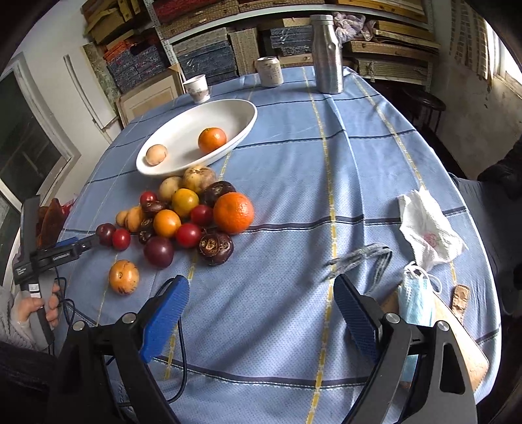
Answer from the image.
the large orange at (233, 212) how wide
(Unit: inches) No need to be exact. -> 2in
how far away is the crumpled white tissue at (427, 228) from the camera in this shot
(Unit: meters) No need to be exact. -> 0.17m
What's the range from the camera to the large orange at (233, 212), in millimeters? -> 205mm
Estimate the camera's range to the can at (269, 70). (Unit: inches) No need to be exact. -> 17in
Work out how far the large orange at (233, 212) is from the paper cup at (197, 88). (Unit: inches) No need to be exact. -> 20in
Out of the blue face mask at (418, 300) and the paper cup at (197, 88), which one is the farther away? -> the paper cup
